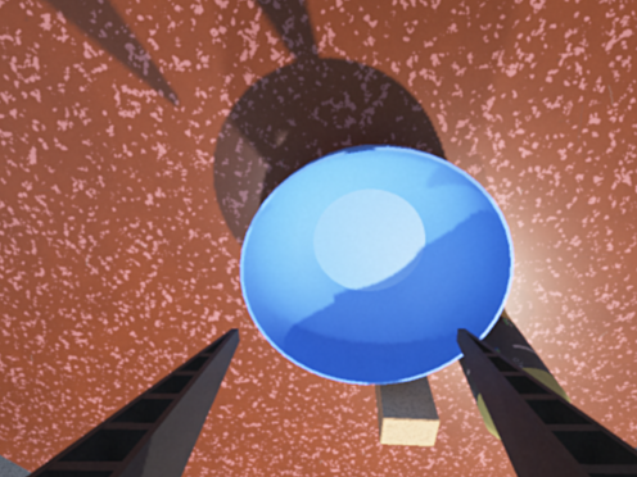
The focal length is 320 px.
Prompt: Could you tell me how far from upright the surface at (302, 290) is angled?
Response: Approx. 46 degrees.

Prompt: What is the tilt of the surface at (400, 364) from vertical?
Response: Approx. 6 degrees.

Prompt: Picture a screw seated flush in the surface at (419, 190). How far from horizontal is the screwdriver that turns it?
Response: Approx. 51 degrees.

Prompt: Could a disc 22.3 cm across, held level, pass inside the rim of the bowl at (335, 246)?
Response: No.

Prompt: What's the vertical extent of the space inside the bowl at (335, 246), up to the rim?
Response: Approx. 5.9 cm.

